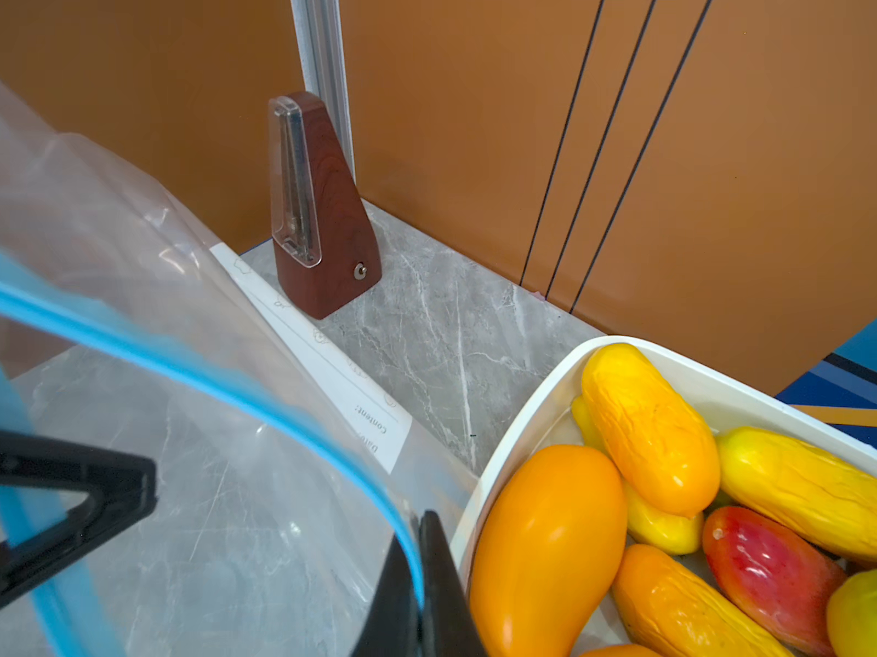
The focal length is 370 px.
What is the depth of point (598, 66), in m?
0.316
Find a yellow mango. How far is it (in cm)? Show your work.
Pixel: (845, 509)
Endpoints: (811, 542), (849, 464)
Span in the image = √((849 − 811)² + (542 − 464)²) = 87 px
Physical span ≈ 4.9 cm
Distance = focal length × physical span / span in the image = 370 × 4.9 / 87 = 20.8 cm
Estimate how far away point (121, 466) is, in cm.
10.3
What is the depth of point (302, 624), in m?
0.248
